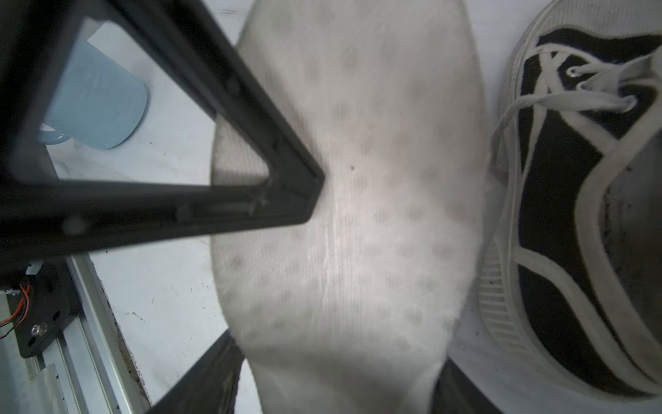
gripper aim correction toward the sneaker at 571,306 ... right: 10.9 centimeters, then up: 0.6 centimeters
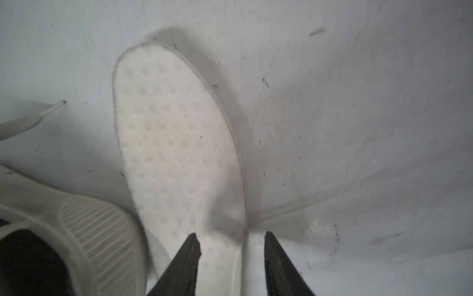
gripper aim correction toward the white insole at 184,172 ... left: 2.8 centimeters, then up: 3.1 centimeters
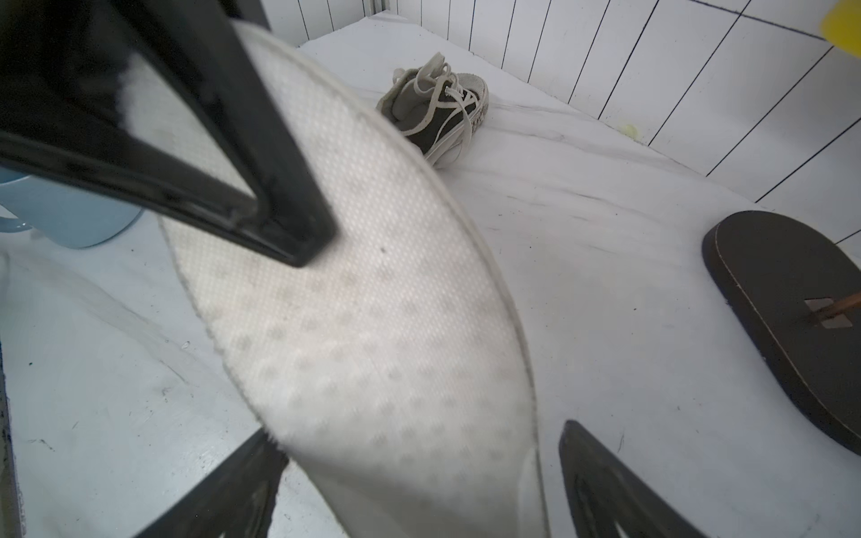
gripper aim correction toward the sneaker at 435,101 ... right: 1.5 centimeters, then up: 9.3 centimeters
